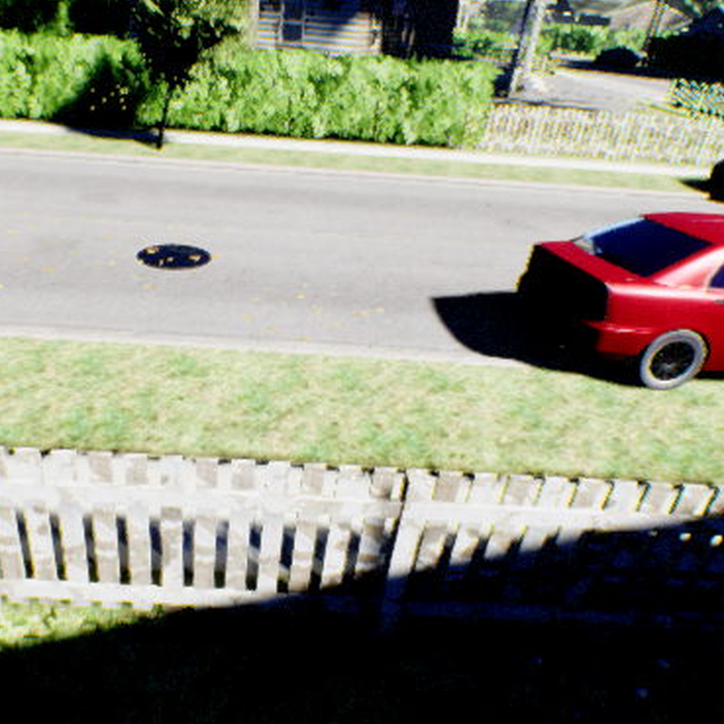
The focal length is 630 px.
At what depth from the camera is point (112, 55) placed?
54.5ft

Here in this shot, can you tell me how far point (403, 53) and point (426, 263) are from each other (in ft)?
80.6

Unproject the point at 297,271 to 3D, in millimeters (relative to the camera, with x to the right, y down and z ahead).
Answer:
(-1019, -1341, 9320)

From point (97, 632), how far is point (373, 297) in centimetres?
606

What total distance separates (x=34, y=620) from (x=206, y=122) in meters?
16.1

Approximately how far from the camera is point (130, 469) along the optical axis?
10.7 ft

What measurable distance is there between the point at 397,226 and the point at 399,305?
11.7 feet

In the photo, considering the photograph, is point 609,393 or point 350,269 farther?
point 350,269

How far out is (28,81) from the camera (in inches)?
629

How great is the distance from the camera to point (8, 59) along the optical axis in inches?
616

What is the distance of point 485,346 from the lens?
8033 millimetres

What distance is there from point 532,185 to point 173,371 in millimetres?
11976

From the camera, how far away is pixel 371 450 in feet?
18.5

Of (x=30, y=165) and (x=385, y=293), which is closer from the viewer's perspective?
(x=385, y=293)

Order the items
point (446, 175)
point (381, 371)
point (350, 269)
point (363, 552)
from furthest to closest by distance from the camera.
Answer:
point (446, 175) > point (350, 269) > point (381, 371) > point (363, 552)

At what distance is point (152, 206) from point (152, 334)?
5069mm

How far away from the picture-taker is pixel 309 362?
6822 mm

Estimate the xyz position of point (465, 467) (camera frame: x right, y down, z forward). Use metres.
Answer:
(0.84, 0.91, 5.63)

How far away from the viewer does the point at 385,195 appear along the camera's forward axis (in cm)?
1381

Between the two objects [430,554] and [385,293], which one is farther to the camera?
[385,293]

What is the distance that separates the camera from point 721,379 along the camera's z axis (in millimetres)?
7844

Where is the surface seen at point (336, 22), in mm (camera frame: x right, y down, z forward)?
(-1117, -12762, 23764)

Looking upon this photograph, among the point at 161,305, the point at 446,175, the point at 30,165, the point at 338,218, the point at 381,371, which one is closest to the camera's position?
the point at 381,371
